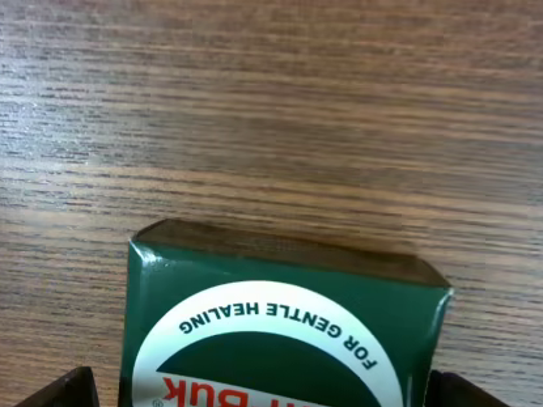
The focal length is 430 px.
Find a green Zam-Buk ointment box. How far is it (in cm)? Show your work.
Location: (283, 326)
Edge pixels: (124, 343), (429, 364)
Span in the image = sqrt((429 - 124)^2 + (364 - 343)^2) = 306 px
Real span ≈ 6.0 cm
Distance from the camera = focal length * real span / span in the image = 430 * 6.0 / 306 = 8.4 cm
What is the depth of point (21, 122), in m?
0.104
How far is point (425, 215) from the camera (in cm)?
10.2
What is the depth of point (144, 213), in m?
0.106
